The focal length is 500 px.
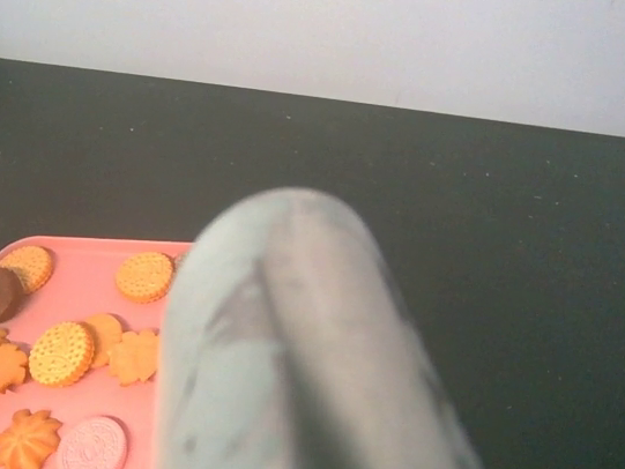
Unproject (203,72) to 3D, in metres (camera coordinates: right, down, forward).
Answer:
(-0.138, -0.205, 0.626)

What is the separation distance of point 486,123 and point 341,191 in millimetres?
178

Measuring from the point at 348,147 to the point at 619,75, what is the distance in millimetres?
247

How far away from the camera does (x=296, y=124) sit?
53.9 cm

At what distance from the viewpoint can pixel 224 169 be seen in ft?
1.604

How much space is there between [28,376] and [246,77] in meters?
0.427

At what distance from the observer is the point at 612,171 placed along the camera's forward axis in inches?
18.72

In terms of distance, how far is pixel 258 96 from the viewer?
581 mm

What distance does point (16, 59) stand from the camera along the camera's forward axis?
70.8cm

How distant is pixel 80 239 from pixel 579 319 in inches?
15.15

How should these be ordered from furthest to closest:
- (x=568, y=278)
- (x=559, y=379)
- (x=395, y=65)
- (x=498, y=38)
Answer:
1. (x=395, y=65)
2. (x=498, y=38)
3. (x=568, y=278)
4. (x=559, y=379)

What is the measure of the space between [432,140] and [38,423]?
1.381ft

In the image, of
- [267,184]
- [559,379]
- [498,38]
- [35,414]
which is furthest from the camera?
[498,38]

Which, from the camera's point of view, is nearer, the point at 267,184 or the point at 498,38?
the point at 267,184

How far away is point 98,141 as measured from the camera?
0.528 m

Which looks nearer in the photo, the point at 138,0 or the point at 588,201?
the point at 588,201

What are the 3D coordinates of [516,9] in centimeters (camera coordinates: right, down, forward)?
(18.0, -20.0, 48.4)

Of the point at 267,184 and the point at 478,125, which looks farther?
the point at 478,125

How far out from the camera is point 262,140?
1.709 feet

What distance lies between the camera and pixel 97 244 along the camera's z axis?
1.336ft

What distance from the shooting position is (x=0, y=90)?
24.38 inches

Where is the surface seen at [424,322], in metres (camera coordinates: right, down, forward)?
(0.077, 0.062, 0.364)

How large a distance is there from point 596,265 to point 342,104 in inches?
11.46
